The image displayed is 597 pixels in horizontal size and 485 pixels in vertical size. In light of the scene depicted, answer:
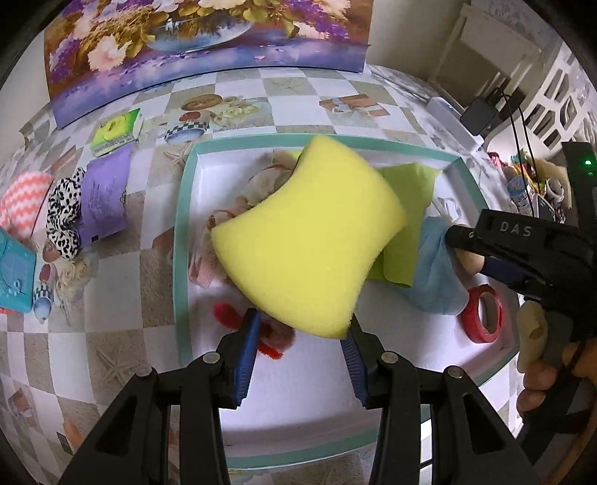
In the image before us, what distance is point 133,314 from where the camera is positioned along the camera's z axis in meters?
0.136

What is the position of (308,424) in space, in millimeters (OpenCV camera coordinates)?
(8, 115, 125)

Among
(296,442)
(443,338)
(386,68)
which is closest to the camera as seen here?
(296,442)

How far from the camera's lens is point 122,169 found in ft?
0.491

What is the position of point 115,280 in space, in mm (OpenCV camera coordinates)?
(-148, 19, 142)

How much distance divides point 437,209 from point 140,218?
287mm

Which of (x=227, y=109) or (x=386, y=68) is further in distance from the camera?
(x=386, y=68)

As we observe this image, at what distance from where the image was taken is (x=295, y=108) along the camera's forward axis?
0.233 meters

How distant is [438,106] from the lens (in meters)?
0.275

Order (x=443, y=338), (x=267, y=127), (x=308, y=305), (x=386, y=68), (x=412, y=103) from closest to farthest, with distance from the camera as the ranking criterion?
(x=308, y=305) < (x=443, y=338) < (x=267, y=127) < (x=412, y=103) < (x=386, y=68)

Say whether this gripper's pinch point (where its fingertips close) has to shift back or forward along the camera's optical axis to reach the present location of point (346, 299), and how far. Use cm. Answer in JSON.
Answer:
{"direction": "back", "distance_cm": 2.8}

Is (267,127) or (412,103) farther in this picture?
(412,103)

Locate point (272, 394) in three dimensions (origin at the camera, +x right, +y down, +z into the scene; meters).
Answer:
(-0.016, 0.091, 0.131)

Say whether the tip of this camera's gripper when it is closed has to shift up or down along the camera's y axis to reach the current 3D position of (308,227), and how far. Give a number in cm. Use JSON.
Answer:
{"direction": "up", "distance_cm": 4.8}

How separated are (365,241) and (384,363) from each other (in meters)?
0.059

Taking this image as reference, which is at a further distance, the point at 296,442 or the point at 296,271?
the point at 296,442

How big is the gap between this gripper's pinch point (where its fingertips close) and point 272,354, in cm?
2.9

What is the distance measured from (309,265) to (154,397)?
81mm

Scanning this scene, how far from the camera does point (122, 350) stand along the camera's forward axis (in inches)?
4.90

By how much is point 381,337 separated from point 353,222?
3.74 inches

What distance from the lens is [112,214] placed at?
145 mm

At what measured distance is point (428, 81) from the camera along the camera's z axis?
0.382 metres

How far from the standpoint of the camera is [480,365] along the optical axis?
0.150 meters

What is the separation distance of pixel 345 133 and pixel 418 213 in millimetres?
132

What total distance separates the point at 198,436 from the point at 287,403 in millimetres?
104

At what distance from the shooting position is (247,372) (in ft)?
0.270

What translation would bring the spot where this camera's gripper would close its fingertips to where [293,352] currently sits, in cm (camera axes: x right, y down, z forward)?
(-0.3, 2.9, 1.2)
